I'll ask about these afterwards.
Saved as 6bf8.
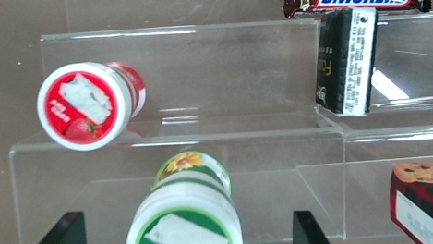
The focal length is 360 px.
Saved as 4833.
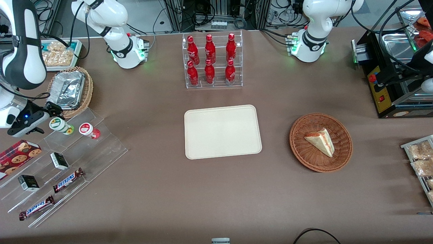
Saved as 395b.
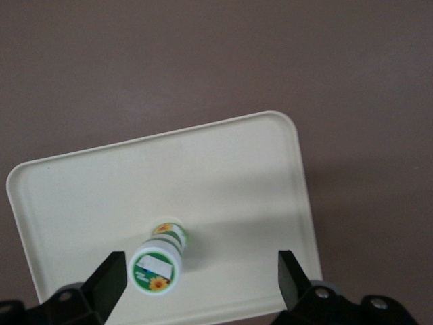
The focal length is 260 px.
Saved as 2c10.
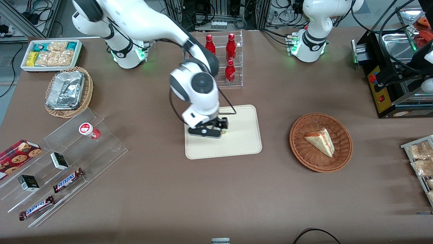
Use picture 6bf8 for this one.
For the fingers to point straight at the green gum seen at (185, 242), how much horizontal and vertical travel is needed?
0.1 inches to the left, 0.6 inches down.
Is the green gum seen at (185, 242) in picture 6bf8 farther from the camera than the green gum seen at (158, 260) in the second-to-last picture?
No.
